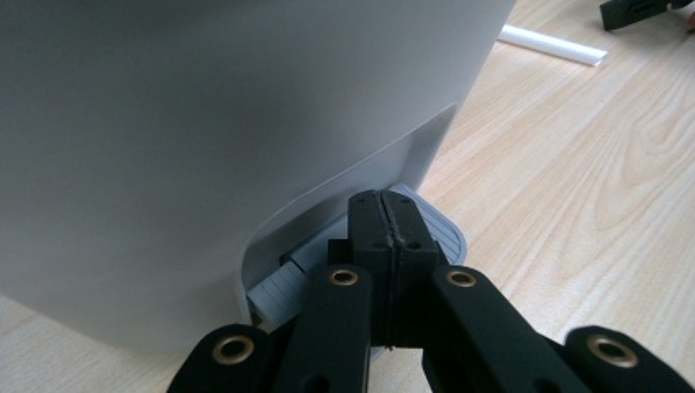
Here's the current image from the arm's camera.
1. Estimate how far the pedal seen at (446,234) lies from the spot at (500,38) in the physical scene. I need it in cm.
Approx. 23.2 centimeters.
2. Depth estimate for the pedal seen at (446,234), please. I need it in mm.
Approx. 106 millimeters.
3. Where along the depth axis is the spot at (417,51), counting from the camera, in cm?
Approx. 6.7 centimeters.
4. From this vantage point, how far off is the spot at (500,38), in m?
Approx. 0.273 meters.
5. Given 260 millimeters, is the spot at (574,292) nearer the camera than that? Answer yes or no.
Yes.
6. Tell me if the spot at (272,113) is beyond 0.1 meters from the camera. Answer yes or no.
No.
